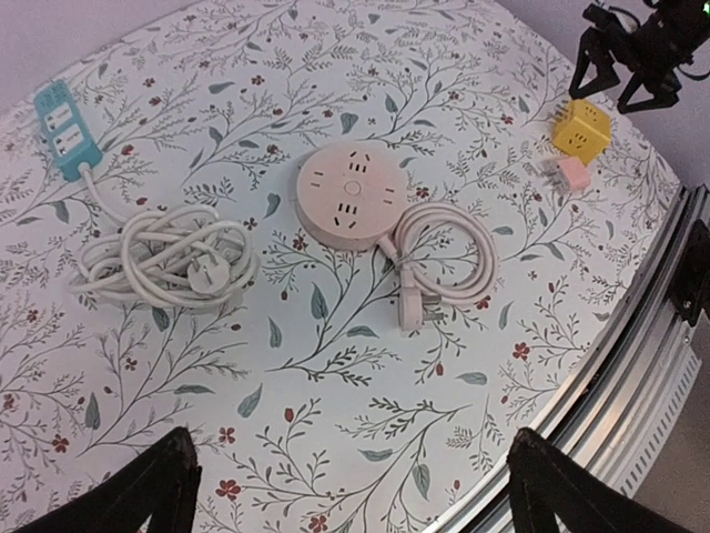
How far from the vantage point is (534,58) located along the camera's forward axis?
0.506 m

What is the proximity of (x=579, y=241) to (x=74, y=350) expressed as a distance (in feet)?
1.760

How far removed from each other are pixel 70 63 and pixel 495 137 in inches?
23.47

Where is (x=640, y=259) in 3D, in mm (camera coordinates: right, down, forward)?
(372, -2, 390)

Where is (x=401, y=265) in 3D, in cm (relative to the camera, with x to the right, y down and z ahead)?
(4.2, 0.5, 32.2)

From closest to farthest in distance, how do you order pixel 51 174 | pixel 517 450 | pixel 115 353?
pixel 517 450, pixel 115 353, pixel 51 174

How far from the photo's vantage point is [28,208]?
1.029 feet

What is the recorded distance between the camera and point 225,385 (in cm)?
28.6

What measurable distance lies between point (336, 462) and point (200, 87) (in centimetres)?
42.3

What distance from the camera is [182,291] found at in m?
0.289

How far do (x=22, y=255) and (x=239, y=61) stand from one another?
0.342 m

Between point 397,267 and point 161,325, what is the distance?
0.213 meters

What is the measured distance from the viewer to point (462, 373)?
314 millimetres

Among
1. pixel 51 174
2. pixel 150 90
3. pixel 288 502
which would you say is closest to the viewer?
pixel 288 502

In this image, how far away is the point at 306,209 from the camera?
0.320 meters

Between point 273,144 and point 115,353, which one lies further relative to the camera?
point 273,144

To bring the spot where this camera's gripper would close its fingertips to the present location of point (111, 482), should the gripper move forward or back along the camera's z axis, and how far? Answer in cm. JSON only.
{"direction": "back", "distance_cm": 3.2}

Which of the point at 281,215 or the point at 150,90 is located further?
the point at 150,90

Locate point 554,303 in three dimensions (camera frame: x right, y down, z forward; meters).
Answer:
(0.208, 0.044, 0.350)

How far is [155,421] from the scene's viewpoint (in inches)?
10.48

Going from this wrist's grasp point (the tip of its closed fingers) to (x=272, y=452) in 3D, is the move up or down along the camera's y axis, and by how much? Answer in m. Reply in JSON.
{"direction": "down", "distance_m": 0.101}

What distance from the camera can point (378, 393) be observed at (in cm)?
30.0

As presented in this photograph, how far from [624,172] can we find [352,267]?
42.9 cm

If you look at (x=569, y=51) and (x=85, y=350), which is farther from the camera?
(x=569, y=51)

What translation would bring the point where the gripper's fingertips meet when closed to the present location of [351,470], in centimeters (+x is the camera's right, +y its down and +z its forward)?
(-0.1, 11.6, 18.1)

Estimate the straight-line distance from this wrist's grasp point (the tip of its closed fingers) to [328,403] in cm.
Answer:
21.0

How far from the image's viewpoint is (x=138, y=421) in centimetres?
26.3
